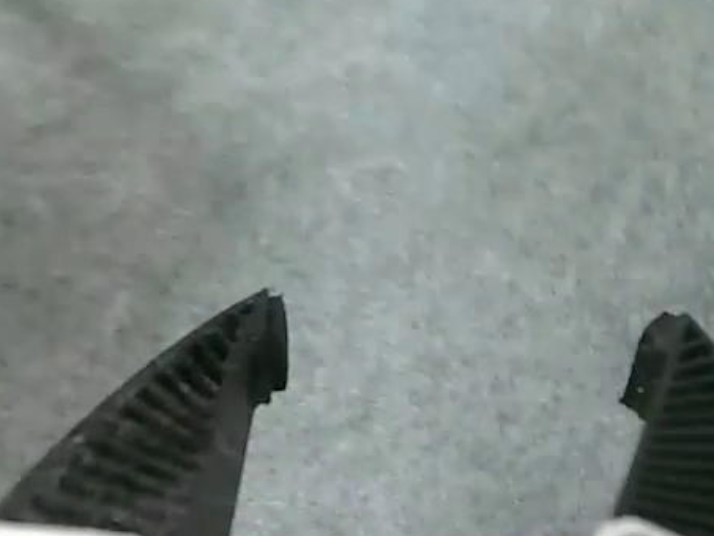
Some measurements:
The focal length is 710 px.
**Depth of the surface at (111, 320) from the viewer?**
Roughly 25 centimetres.

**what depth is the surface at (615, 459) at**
Roughly 27 centimetres.

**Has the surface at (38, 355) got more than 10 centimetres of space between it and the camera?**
Yes.

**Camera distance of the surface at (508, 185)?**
Roughly 26 centimetres.

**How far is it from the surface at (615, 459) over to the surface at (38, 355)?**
Roughly 21 centimetres.

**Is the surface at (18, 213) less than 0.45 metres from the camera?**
Yes.

